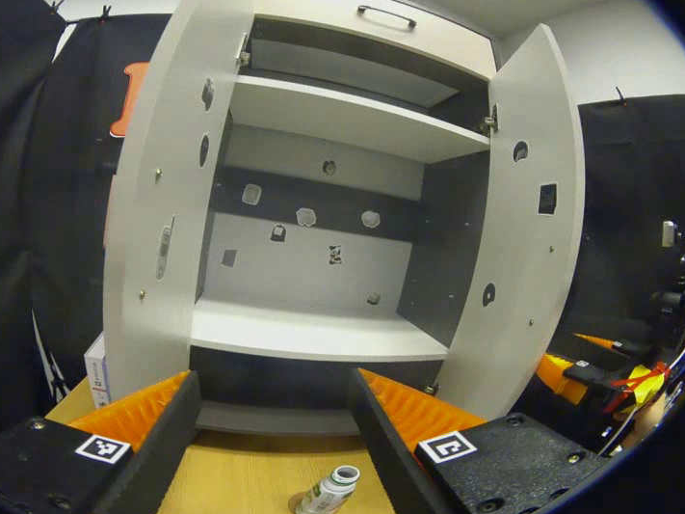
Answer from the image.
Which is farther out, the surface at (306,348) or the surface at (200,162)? The surface at (306,348)
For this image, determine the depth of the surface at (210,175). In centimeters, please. About 35.7 centimetres
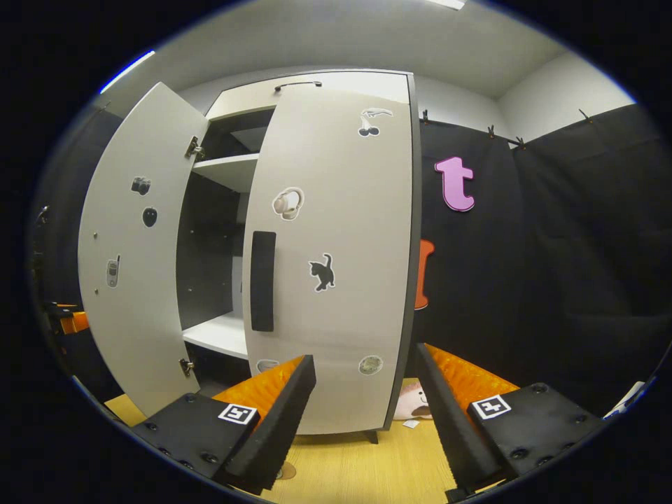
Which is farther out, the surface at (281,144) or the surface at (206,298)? The surface at (206,298)
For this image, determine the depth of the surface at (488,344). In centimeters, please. About 77.1 centimetres
